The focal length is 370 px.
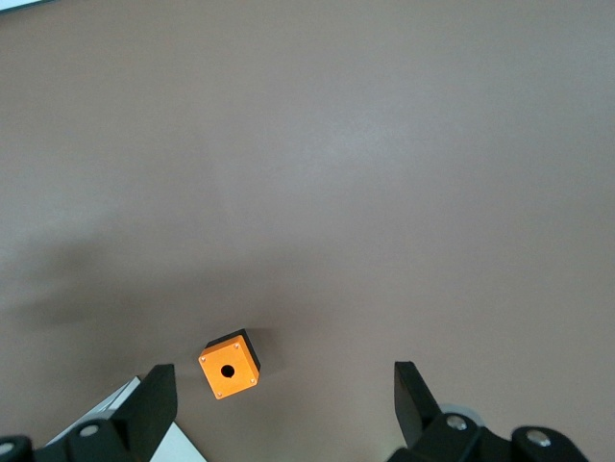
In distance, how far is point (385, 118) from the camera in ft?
2.016

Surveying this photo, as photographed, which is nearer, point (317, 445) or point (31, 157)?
point (31, 157)

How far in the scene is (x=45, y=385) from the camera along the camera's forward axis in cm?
65.7

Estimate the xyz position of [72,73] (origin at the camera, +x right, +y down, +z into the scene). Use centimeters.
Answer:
(-38.6, -25.8, 59.9)

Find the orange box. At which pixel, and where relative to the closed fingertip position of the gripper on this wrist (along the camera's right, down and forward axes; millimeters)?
(229,367), offset (-122, 161, 444)

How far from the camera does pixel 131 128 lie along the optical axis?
610 millimetres

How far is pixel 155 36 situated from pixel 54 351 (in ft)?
1.859

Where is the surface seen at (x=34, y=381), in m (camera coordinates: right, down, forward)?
(-0.491, 0.265, 0.656)

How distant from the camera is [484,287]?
0.650 metres

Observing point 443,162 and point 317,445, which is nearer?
point 443,162

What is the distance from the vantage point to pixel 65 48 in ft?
1.948

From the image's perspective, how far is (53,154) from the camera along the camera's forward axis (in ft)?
2.009

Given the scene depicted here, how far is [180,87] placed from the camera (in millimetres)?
604

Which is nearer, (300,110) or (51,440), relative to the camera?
(300,110)

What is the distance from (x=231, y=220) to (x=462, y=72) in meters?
0.455

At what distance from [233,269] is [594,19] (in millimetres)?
721

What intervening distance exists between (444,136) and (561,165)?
0.686 ft

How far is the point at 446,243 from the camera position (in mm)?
640
